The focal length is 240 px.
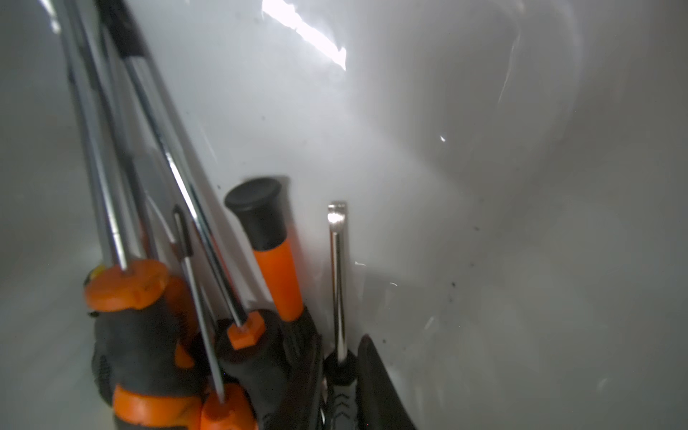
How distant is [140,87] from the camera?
2.55 inches

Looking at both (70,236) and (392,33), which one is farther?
(70,236)

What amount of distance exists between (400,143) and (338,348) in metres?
0.07

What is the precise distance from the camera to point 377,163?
0.233 ft

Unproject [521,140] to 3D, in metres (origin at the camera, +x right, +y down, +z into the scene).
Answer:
(0.049, -0.018, 0.064)

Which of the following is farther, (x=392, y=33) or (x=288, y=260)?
(x=288, y=260)

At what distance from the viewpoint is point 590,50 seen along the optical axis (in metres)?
0.05

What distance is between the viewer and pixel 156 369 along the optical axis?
0.08 m

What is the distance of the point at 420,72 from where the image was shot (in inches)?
2.40

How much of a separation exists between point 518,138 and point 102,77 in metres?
0.11

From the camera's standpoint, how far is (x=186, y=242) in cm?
8.6

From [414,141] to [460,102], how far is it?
14mm

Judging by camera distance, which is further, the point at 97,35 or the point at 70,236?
the point at 70,236

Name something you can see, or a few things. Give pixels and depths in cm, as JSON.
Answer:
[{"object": "flat-tipped screwdriver", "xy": [337, 283], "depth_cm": 9.2}]

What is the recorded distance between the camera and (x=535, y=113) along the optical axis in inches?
2.41

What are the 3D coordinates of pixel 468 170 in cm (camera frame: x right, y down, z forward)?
(3.8, -1.1, 7.0)

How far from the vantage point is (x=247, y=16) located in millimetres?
59

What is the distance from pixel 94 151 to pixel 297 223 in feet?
0.20
